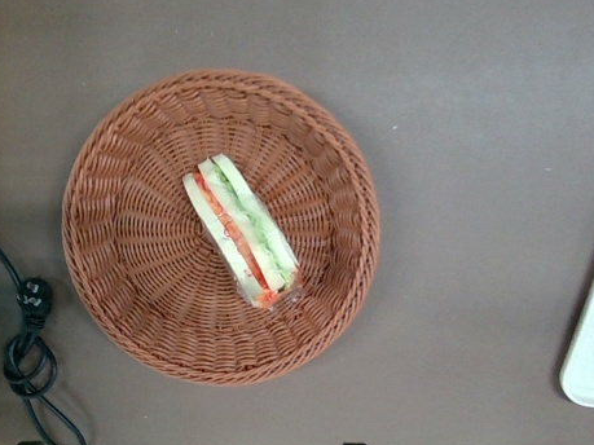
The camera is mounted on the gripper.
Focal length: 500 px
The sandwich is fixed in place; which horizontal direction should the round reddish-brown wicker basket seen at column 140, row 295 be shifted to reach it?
right
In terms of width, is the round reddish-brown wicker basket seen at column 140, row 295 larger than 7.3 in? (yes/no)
yes
